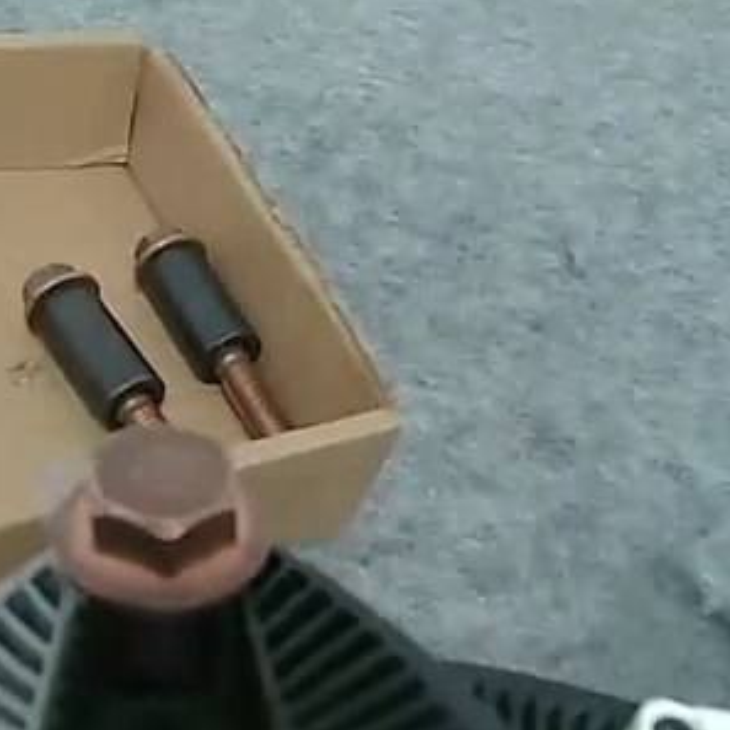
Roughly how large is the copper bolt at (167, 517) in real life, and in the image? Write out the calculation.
Real size ≈ 1.9 cm
Edge pixels: (63, 563), (239, 486)
Size in the image = √((239 - 63)² + (563 - 486)²) = 192 px
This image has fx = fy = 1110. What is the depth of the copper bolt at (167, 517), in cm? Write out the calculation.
Distance = focal length · real size / size in the image = 1110 · 1.9 / 192 = 11.0 cm
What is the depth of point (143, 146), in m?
0.323
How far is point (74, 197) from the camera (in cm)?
32.0
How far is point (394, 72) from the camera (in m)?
0.406
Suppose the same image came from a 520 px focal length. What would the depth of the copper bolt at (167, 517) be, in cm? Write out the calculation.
Distance = focal length · real size / size in the image = 520 · 1.9 / 192 = 5.1 cm
